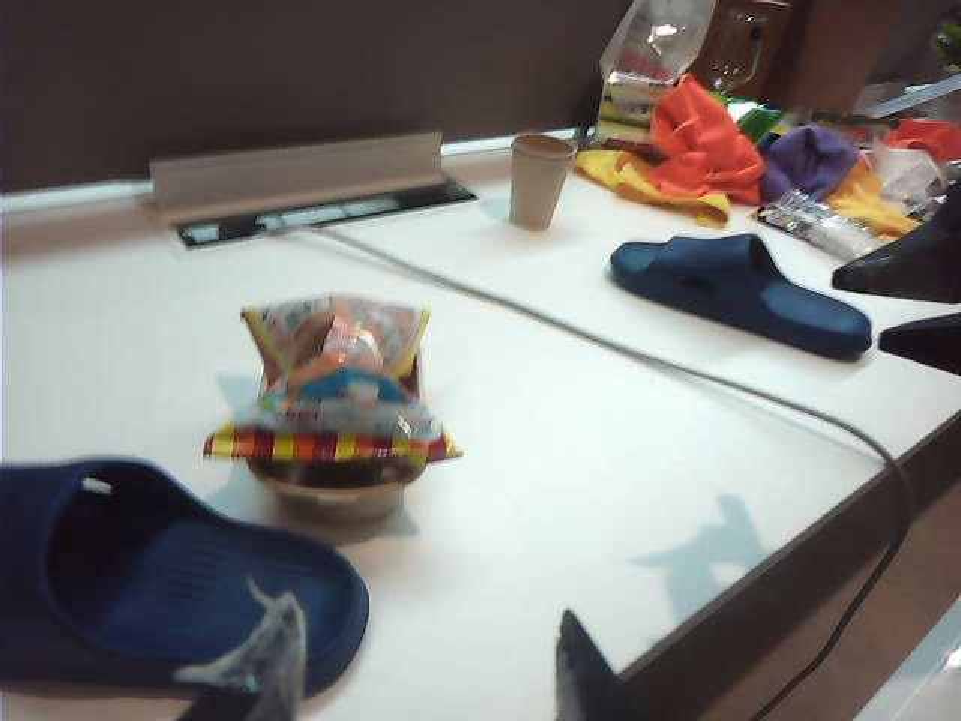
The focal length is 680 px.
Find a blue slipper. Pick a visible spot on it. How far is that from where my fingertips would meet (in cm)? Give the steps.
Where the fingertips would meet: pixel (426, 635), depth ≈ 9.5 cm
Blue slipper: pixel (718, 278), depth ≈ 70.9 cm
Ahead = object depth − fingertip depth = 70.9 − 9.5 = 61.4 cm
Right of the fingertips ≈ 24.3 cm
Down from the fingertips ≈ -12.5 cm
Straight-line distance = √(ahead² + right² + down²) = √(61.4² + 24.3² + (-12.5)²) = 67.2 cm
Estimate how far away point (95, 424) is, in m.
0.488
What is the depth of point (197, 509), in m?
0.401
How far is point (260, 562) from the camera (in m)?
0.390
